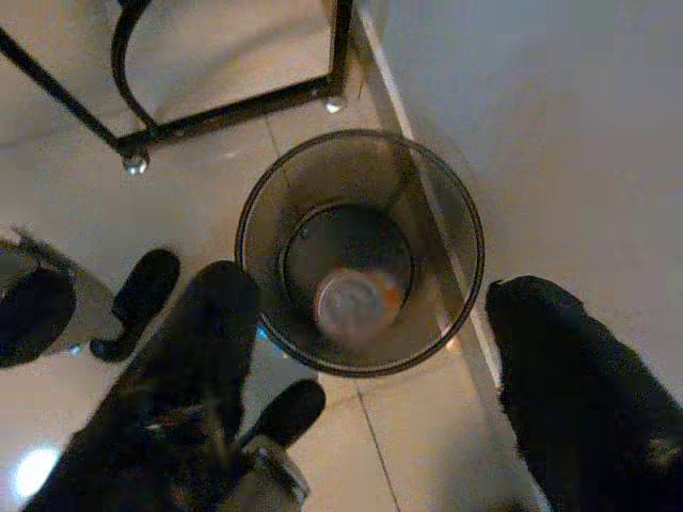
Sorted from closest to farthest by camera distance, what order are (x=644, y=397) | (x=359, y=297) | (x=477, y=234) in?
1. (x=644, y=397)
2. (x=477, y=234)
3. (x=359, y=297)

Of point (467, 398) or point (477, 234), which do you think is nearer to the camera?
point (477, 234)

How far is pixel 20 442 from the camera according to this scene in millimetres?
619

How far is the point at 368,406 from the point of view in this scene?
673mm

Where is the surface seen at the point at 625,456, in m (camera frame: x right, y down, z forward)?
(0.041, 0.029, 0.062)

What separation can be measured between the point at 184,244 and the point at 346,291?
26.4 cm

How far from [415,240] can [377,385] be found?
9.28 inches

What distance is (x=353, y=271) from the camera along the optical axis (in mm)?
665

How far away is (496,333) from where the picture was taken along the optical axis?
0.099 metres

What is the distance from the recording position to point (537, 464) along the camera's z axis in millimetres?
78

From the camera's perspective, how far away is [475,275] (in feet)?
1.638

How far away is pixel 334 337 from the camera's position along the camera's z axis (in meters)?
0.586

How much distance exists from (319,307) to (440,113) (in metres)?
0.317

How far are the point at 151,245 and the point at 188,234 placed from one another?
5.9 centimetres

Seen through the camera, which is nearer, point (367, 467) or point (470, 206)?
point (470, 206)

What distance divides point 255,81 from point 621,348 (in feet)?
2.328

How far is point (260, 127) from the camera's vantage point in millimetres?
697

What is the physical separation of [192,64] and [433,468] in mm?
732

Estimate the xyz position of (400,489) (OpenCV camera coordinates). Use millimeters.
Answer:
(90, 365, 660)

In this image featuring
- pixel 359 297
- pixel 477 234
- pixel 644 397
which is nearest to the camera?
pixel 644 397

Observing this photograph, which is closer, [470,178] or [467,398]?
[470,178]

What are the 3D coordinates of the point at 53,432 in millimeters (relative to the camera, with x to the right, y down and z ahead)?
(-416, 263, 623)

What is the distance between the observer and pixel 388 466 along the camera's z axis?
664mm
